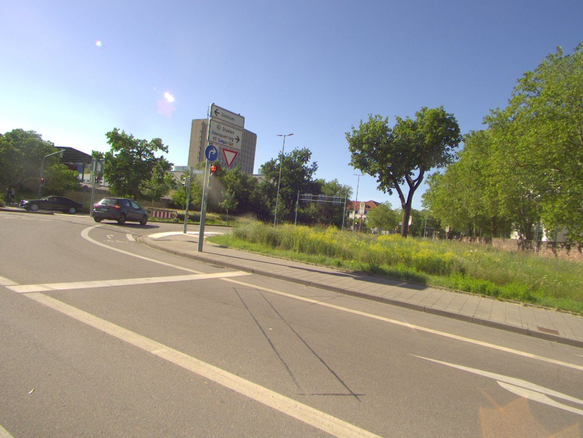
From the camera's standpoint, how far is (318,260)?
13.3 m

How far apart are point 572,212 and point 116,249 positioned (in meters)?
33.6

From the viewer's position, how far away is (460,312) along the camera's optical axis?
8.16 metres

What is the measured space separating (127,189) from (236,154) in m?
42.3

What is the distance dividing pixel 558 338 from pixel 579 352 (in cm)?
53

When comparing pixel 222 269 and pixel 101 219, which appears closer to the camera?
pixel 222 269

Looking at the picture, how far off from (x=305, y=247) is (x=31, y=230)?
432 inches

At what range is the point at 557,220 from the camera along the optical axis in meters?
33.1

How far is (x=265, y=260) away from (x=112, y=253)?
16.4 feet

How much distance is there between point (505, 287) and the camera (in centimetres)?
1070

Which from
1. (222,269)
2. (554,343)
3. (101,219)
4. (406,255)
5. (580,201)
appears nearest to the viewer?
(554,343)

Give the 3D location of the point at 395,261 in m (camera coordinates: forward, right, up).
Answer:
(13.40, 3.88, -1.52)

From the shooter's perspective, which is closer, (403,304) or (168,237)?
(403,304)

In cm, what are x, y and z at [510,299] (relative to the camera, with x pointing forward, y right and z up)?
(1000, 610, -215)

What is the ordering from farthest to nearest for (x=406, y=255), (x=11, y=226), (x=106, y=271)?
(x=11, y=226) → (x=406, y=255) → (x=106, y=271)

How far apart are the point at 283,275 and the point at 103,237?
938 cm

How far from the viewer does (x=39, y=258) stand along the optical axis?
868 centimetres

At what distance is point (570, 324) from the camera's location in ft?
26.6

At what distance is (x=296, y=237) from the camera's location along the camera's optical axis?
51.4ft

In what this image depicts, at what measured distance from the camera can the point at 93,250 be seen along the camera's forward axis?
11261 mm

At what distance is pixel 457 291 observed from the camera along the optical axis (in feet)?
34.5

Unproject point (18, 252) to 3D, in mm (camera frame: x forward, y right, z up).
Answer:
(9050, -6932, -816)

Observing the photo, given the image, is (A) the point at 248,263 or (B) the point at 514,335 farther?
(A) the point at 248,263
